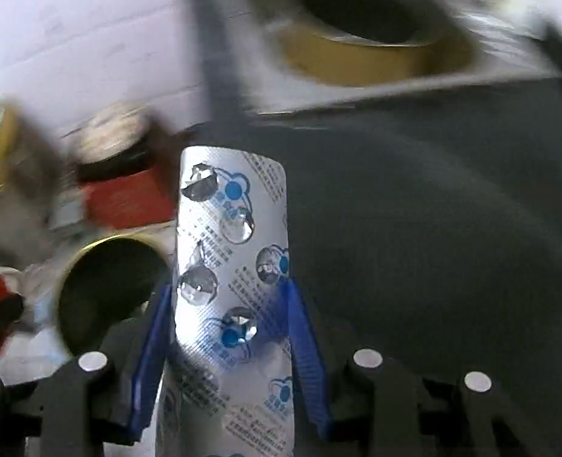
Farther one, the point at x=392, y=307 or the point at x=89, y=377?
point at x=392, y=307
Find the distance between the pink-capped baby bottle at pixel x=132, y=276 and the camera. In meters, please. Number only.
not in frame
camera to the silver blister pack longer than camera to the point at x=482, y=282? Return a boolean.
false
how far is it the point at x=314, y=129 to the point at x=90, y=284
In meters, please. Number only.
0.531
